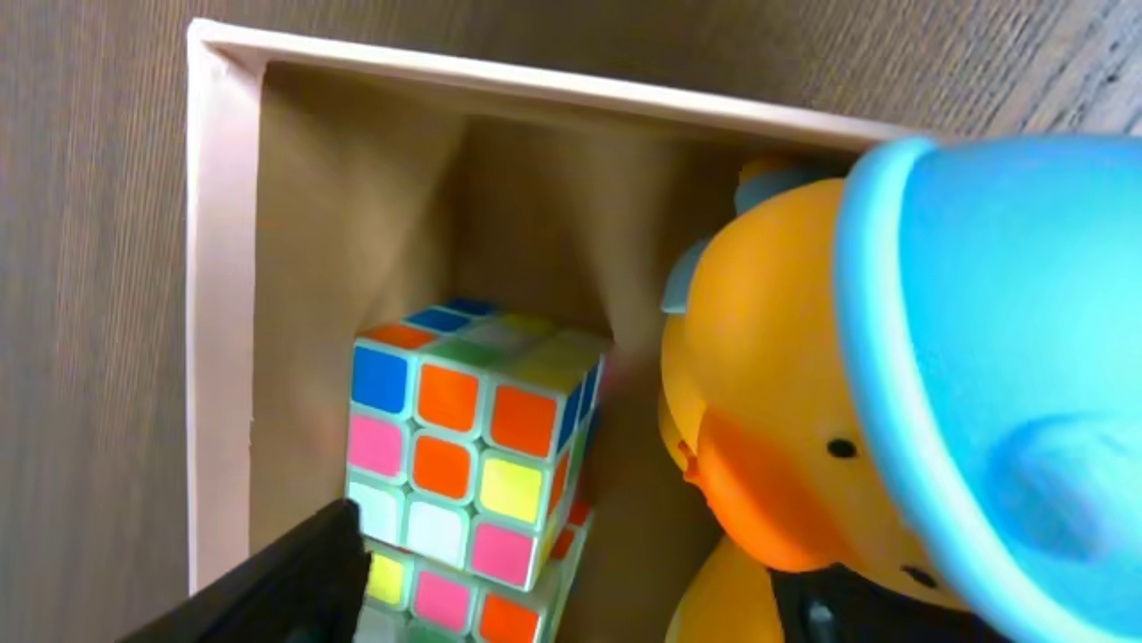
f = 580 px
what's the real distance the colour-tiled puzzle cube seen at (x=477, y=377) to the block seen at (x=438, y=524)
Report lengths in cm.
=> about 4 cm
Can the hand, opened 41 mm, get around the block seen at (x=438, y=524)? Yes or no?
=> yes
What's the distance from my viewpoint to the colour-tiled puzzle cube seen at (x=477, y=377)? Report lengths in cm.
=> about 14 cm
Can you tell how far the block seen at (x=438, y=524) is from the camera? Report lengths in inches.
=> about 6 in
